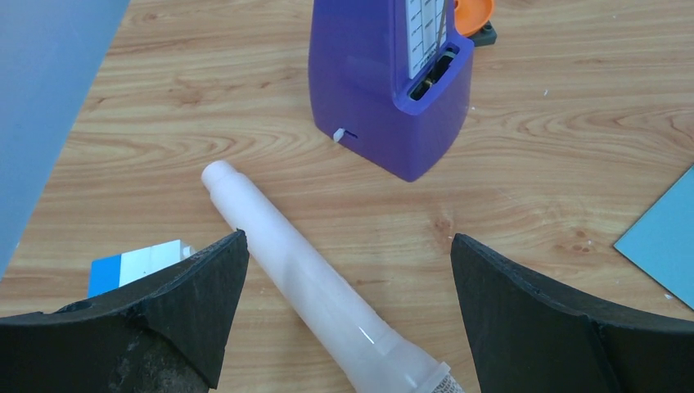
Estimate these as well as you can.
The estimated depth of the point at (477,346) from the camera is 120 mm.
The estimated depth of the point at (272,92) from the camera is 321 mm.
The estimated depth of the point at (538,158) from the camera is 268 mm.
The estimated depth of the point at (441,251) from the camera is 240 mm.
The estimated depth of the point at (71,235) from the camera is 268 mm.
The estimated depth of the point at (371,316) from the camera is 193 mm.
